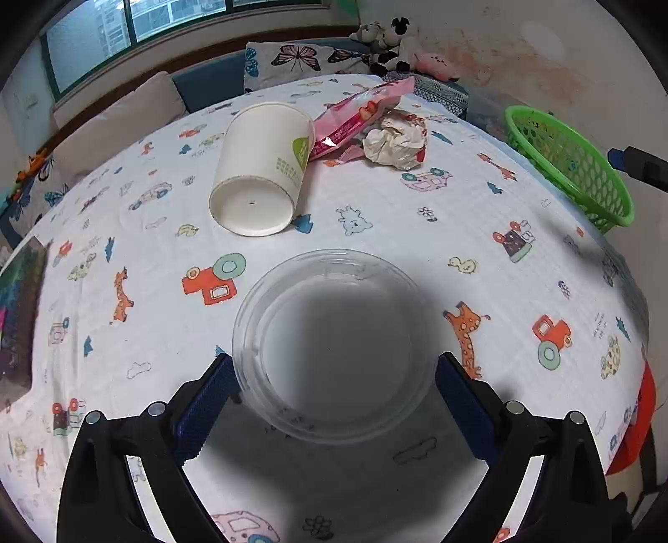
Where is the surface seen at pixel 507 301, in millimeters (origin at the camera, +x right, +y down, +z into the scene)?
(111, 11, 136)

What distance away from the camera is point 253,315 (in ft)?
0.440

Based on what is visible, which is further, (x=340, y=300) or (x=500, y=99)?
(x=500, y=99)

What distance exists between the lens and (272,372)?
0.393ft

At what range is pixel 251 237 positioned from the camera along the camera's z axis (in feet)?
0.546

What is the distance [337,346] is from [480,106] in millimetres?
934

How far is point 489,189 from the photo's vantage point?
196 millimetres

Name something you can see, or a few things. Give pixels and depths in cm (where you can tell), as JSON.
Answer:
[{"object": "clear plastic round container", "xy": [334, 342]}, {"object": "green basket", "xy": [572, 167]}, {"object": "pink wrapper", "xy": [359, 112], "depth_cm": 16.0}, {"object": "crumpled paper ball", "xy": [397, 142], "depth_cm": 16.6}, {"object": "patterned tablecloth", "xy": [500, 267], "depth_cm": 15.0}, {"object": "tipped white paper cup", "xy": [260, 167], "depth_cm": 12.6}]

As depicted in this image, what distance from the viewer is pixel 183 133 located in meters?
0.288

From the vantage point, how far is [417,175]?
0.201 m

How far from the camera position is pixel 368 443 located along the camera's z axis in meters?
0.101

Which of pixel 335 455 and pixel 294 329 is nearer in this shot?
pixel 335 455

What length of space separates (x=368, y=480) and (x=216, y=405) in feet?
0.245

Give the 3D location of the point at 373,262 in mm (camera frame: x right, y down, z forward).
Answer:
(24, -13, 151)

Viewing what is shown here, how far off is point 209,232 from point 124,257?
3.48 inches

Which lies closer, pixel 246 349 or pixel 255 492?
pixel 255 492

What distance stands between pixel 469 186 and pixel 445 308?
0.432 feet

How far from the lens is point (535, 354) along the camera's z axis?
0.117 m
